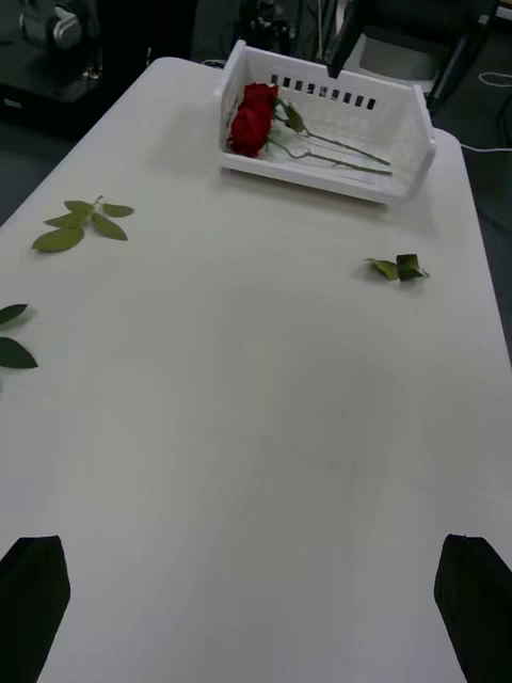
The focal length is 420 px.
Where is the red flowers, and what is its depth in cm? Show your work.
Pixel: (251, 118)
Opposite edges: (235, 114), (271, 124)
Span in the image = sqrt((271 - 235)^2 + (124 - 114)^2) = 37 px
Real span ≈ 6.7 cm
Depth = focal length * real span / span in the image = 420 * 6.7 / 37 = 76.1 cm
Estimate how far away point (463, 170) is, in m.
0.880
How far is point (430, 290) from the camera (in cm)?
63.4
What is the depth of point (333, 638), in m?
0.353
